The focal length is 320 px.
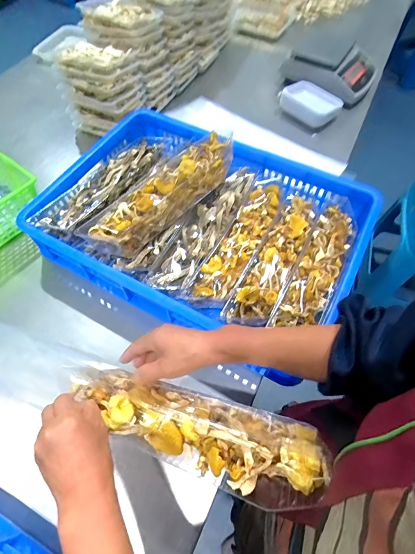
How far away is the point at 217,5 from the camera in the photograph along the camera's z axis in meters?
0.97

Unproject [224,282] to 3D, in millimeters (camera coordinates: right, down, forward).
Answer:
(30, 9, 557)

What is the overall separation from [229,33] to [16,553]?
4.636 ft

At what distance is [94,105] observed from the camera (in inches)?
30.08

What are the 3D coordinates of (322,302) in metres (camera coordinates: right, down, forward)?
(0.192, 0.043, 0.532)

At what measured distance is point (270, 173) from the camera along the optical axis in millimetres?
702

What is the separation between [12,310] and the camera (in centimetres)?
60.0

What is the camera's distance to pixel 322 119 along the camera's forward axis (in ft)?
3.11

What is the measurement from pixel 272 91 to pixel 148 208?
0.74 metres

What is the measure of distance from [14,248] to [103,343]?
0.30 m

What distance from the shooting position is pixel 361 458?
22.2 centimetres

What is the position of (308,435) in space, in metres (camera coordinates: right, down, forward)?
(0.108, 0.168, 0.338)

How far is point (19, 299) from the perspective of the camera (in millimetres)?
613

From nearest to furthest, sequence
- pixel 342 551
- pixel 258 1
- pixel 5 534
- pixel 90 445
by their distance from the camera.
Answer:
pixel 342 551
pixel 90 445
pixel 5 534
pixel 258 1

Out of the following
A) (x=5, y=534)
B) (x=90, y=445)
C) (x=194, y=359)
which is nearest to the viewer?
(x=90, y=445)

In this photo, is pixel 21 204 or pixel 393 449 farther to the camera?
pixel 21 204

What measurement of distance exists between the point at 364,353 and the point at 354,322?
0.04 meters

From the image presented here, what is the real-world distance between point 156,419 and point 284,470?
14.2 centimetres

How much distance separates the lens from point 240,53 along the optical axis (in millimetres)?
1124

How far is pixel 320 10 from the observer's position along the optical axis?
1.14 m

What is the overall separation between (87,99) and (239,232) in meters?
0.51

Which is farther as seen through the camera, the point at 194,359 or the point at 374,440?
the point at 194,359

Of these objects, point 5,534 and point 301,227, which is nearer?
point 5,534
